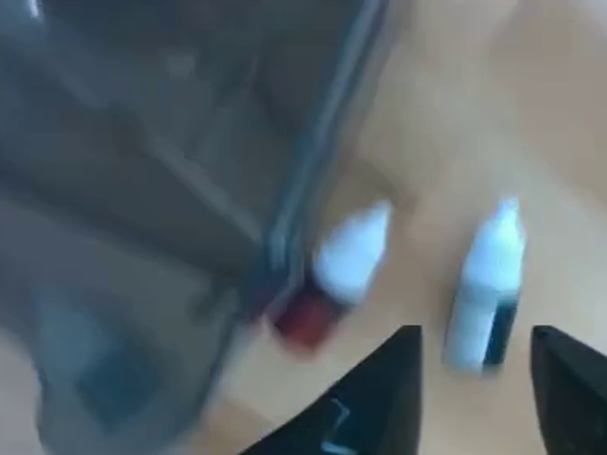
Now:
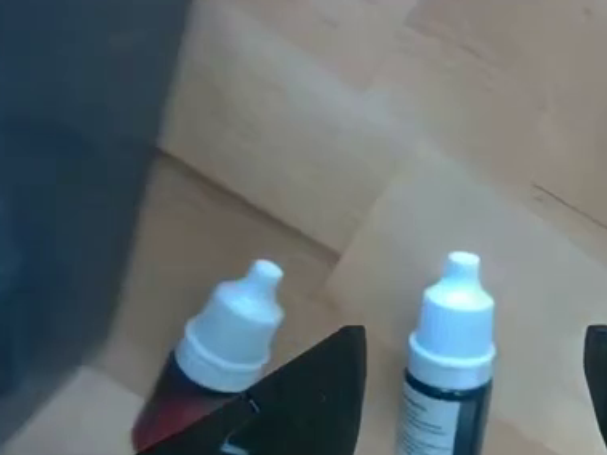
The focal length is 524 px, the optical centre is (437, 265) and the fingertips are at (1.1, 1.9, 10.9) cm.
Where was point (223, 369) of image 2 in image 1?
[341, 285]
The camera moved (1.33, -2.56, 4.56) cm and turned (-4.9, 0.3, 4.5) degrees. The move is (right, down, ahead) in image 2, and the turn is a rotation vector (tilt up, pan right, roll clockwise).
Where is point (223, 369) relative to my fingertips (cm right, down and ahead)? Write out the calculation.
Match in image 1: (341, 285)
Lens distortion: small
Without the rotation = (341, 285) rotated by (4.9, -0.3, -4.5) degrees = (338, 248)
Parallax in y = 248 − 369 = -121 px
Pixels from centre = 248 − 265 = -17 px
Depth = (focal length × move down − pixels from centre × move ahead) / parallax = (524 × (-2.56) − (-17) × 4.56) / (-121) = (-1341.44 − (-77.52)) / (-121) = -1263.92 / (-121) = 10.4 cm
Right of the camera = (x − centre x) × depth / focal length = (223 − 437) × 10.4 / 524 = -4.2 cm
Down from the camera = (y − centre y) × depth / focal length = (369 − 265) × 10.4 / 524 = 2.1 cm
From the fingertips = (right, down, depth) − fingertips = (-4.2, 2.1, 10.4) − (1.1, 1.9, 10.9) = (-5.3, 0.2, -0.5) cm
Between the fingers? no
